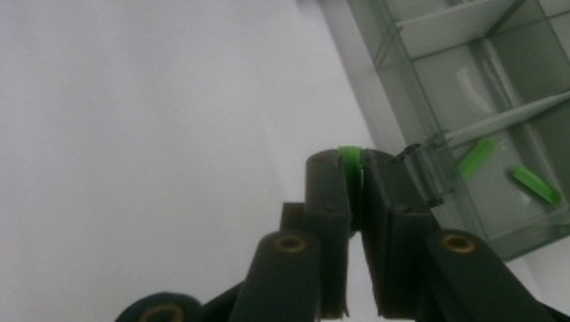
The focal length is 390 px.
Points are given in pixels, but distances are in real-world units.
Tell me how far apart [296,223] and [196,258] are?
109 mm

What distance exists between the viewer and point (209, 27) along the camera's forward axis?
0.195 meters

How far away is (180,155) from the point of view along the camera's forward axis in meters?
0.182

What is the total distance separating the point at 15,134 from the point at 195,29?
0.311 ft

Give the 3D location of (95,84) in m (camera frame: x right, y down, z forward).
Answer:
(-0.089, -0.036, 0.189)

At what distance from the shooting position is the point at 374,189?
78 millimetres

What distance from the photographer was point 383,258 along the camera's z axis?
71 millimetres

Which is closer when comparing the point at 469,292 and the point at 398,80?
the point at 469,292

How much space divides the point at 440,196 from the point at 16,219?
180 mm

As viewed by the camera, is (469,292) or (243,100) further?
(243,100)

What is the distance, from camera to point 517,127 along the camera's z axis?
181 mm

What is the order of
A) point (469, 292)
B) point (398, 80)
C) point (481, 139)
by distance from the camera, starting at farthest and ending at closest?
point (481, 139), point (398, 80), point (469, 292)

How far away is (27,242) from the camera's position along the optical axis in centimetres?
17.5

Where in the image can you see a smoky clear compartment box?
(542, 75)

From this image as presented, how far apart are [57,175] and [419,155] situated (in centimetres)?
15.8

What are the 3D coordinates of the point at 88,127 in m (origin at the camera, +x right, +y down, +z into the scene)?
(-0.090, -0.016, 0.185)

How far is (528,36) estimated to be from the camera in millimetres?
162

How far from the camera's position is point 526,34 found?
0.535 ft
